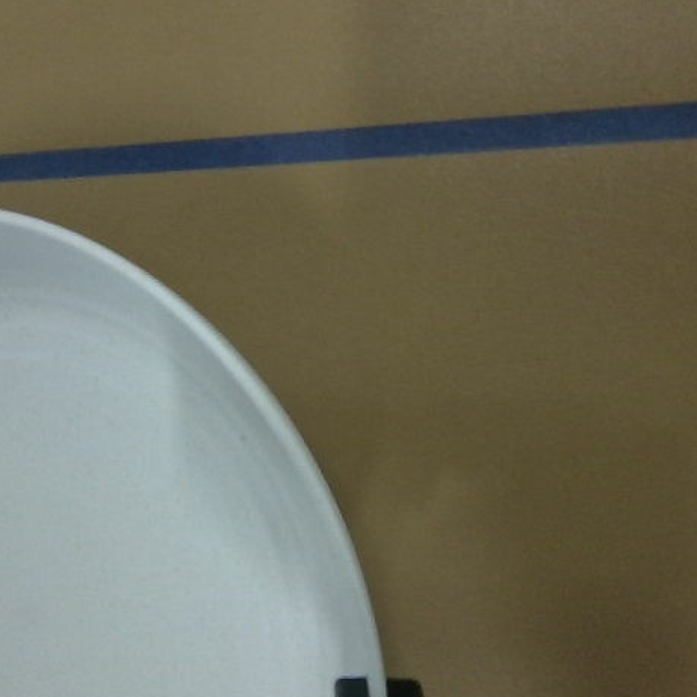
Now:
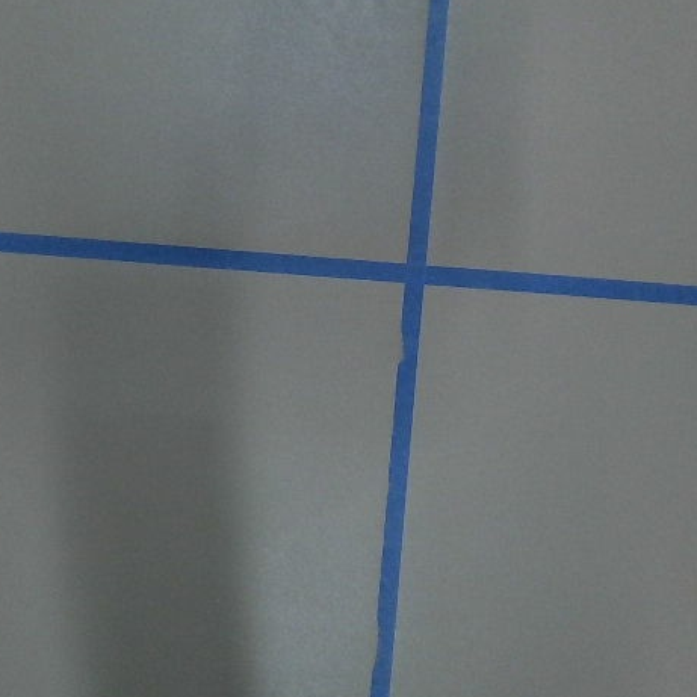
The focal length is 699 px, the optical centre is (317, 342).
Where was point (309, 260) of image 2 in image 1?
out of view
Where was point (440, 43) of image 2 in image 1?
out of view
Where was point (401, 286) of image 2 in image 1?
out of view
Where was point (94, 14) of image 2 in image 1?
out of view
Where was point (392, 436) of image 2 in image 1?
out of view
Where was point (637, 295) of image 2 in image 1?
out of view
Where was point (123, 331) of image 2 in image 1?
[689, 268]
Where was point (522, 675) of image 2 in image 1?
out of view
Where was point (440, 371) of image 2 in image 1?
out of view
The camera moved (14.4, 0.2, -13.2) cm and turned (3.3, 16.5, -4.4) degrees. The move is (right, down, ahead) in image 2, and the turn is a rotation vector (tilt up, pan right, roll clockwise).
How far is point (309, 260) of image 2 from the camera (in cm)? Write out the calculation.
Match in image 1: out of view, so can't triangulate
Depth by eye ≈ 35.6 cm
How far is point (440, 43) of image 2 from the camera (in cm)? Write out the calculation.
Match in image 1: out of view, so can't triangulate
Depth by eye ≈ 35.3 cm
